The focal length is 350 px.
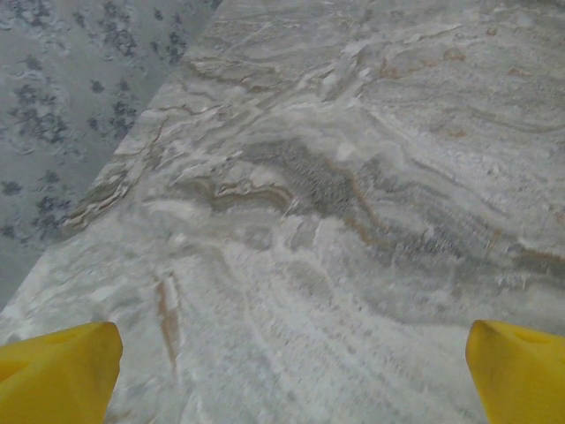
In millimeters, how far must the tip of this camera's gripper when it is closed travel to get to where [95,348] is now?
49

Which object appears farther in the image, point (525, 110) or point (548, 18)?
point (548, 18)

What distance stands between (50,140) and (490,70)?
33.4cm

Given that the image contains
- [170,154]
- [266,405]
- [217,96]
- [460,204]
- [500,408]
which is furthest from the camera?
[217,96]

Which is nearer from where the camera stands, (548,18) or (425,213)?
(425,213)

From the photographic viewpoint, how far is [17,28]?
251 millimetres

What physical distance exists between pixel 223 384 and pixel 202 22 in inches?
16.79

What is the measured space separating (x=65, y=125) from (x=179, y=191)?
14.6 centimetres

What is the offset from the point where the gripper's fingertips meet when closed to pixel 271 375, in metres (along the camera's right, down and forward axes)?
(-0.008, 0.038, 0.062)

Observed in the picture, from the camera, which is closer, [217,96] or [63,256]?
[63,256]

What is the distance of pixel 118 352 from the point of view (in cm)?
9.5

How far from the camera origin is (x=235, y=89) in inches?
10.95

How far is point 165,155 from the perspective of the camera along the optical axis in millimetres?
255

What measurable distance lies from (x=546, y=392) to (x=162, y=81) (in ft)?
1.355

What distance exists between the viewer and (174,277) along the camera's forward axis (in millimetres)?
195

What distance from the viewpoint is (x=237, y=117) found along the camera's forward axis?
0.258m

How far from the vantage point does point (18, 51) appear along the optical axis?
0.831 feet

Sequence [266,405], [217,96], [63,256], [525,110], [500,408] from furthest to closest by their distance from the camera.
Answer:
1. [217,96]
2. [63,256]
3. [525,110]
4. [266,405]
5. [500,408]

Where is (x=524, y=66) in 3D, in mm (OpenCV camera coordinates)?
(151, -92, 217)

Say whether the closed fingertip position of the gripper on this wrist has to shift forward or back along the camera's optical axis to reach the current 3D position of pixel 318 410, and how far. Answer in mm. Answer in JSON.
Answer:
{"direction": "forward", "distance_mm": 50}

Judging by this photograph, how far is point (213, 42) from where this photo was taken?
0.328 meters

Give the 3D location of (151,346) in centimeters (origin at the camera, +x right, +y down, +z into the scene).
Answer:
(-6.9, 6.8, 17.6)

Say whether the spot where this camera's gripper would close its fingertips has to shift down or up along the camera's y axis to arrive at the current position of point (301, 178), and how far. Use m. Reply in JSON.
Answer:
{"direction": "up", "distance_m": 0.056}

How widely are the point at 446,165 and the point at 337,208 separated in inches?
2.55

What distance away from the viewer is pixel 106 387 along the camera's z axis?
89 mm

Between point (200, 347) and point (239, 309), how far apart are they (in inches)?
1.02

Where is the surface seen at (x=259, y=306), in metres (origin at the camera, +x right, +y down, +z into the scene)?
(-0.013, 0.047, 0.174)
